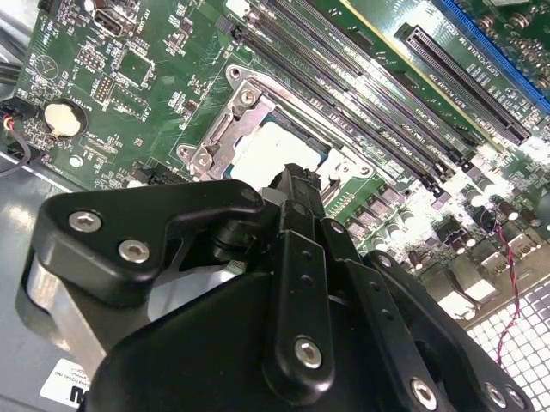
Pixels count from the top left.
[INFO] camera depth of the surface at [87, 313]: 6.4 centimetres.
[INFO] 3D dist the surface at [253, 85] to the surface at [174, 317]: 14.3 centimetres.
[INFO] camera depth of the surface at [174, 317]: 6.5 centimetres.
[INFO] camera-to-surface at [432, 279] distance: 23.7 centimetres.
[INFO] camera depth of the surface at [253, 85]: 18.0 centimetres.
[INFO] distance camera to the surface at [184, 331]: 6.3 centimetres.
[INFO] sensor-to-surface at [522, 198] distance: 21.2 centimetres.
[INFO] depth at the surface at [234, 122]: 18.8 centimetres.
